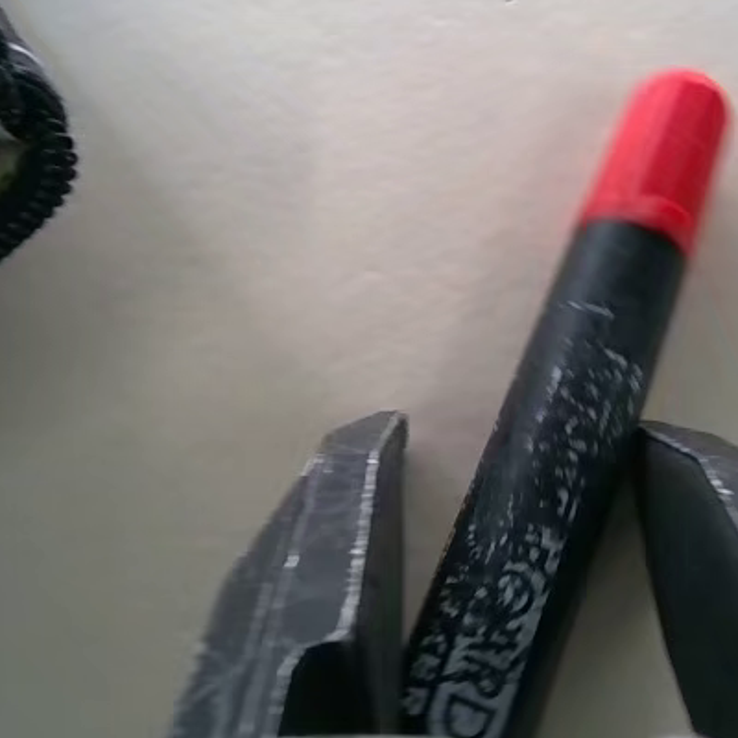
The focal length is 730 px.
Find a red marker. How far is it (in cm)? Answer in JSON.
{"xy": [502, 595], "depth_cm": 8.1}
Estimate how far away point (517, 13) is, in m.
0.133
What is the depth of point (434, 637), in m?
0.080
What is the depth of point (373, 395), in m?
0.107
